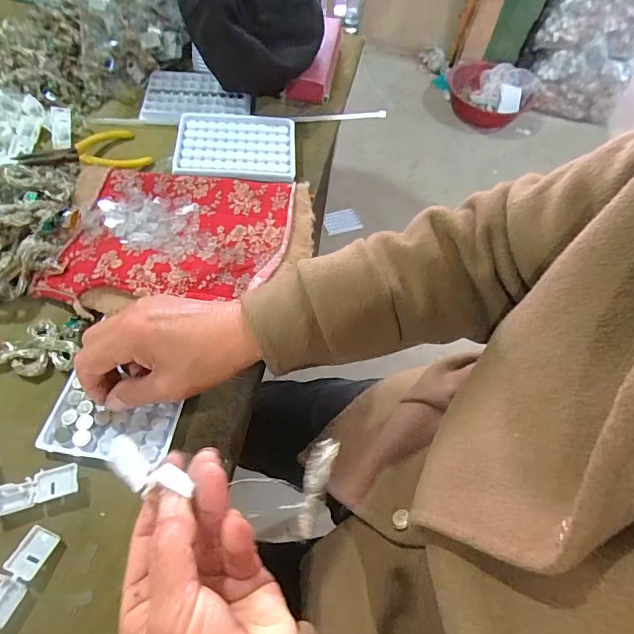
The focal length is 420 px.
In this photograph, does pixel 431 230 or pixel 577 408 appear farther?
pixel 431 230

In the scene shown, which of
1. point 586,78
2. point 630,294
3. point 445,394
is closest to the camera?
point 630,294

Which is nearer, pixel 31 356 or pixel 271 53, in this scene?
pixel 31 356

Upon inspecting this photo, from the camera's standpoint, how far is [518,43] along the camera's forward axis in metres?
1.69

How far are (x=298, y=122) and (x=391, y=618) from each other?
510 mm

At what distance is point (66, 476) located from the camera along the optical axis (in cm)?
28.6

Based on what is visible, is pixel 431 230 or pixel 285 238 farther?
pixel 285 238

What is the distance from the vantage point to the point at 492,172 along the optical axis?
5.134 ft

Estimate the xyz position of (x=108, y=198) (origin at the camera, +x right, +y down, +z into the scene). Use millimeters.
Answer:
(-203, -116, 405)

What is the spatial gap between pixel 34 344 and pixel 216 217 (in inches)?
7.56

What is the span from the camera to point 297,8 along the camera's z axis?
489mm

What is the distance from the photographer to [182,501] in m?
0.22

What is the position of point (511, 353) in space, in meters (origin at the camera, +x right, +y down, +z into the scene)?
(0.111, 0.021, 0.236)

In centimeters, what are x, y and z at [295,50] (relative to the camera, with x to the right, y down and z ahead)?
(-2.6, -32.0, 49.9)

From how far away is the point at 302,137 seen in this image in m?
0.50

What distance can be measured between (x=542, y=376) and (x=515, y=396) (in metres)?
0.02

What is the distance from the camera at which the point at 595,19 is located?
4.939 ft

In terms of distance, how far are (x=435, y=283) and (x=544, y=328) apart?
95 millimetres

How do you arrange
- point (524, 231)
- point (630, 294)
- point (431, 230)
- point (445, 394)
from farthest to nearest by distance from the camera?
point (445, 394) > point (431, 230) > point (524, 231) > point (630, 294)

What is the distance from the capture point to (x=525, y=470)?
0.21 meters

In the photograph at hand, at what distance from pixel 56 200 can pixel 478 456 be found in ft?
1.37

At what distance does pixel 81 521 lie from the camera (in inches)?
11.09

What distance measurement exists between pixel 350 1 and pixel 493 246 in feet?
7.20
